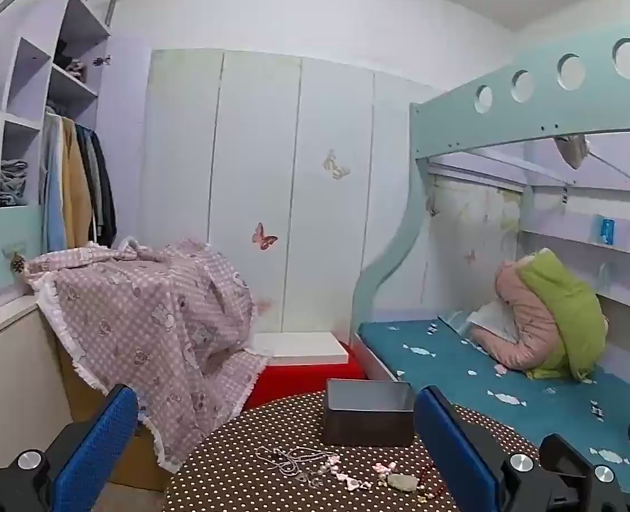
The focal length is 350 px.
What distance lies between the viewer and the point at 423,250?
1.896 m

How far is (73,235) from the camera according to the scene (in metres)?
1.030

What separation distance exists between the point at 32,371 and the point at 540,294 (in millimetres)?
1965

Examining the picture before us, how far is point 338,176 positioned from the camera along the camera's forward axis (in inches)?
68.59

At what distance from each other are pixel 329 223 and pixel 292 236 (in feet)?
0.669

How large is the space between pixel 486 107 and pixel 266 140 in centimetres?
104.1

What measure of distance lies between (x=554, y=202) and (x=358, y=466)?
2085 millimetres

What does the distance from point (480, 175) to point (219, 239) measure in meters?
1.547

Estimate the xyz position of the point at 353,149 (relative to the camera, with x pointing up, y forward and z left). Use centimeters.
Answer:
(55.2, 173.8, -20.7)

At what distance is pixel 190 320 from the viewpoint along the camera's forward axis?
3.315 ft

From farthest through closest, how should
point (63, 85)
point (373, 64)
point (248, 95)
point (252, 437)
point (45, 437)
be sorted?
1. point (373, 64)
2. point (248, 95)
3. point (63, 85)
4. point (45, 437)
5. point (252, 437)

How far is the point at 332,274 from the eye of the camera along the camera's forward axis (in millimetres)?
1810

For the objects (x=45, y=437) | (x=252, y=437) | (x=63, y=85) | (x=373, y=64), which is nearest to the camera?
(x=252, y=437)

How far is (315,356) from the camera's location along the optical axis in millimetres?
1522

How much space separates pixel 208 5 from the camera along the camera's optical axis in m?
1.449

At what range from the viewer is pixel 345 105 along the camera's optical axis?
1696mm

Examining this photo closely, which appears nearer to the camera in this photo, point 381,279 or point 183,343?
point 183,343

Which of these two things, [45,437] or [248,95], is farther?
[248,95]

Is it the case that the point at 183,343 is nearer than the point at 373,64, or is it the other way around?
the point at 183,343

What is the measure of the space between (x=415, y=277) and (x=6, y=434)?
196.3 centimetres

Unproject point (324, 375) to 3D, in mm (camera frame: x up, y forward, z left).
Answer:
(-533, 1488, -51)

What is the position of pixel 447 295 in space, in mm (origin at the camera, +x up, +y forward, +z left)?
(-219, 1972, -803)

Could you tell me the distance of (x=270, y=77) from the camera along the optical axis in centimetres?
159.2
